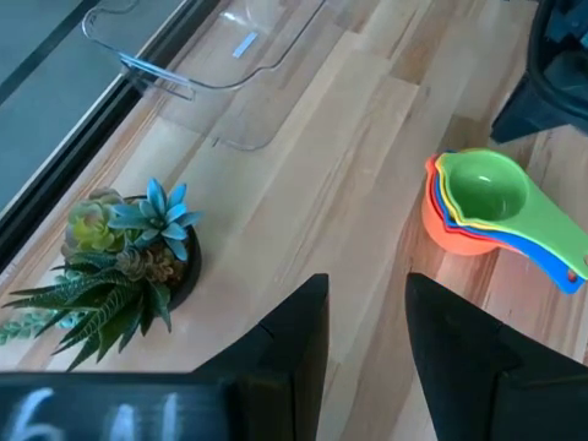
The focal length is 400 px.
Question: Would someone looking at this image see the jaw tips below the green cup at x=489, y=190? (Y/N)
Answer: Y.

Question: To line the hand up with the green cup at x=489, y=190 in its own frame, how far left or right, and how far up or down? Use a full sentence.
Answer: Aligning the claw with the green cup at x=489, y=190 in the gripper frame takes 11.7 centimeters to the right and 3.1 centimeters down.

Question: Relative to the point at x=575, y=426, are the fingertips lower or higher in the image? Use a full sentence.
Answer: The fingertips are higher in the image.

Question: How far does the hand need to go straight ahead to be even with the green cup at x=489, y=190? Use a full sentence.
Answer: Depth-wise, along the approach, the green cup lies in front of the fingers by 22.5 centimeters.

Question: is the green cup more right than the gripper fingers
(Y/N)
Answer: Y

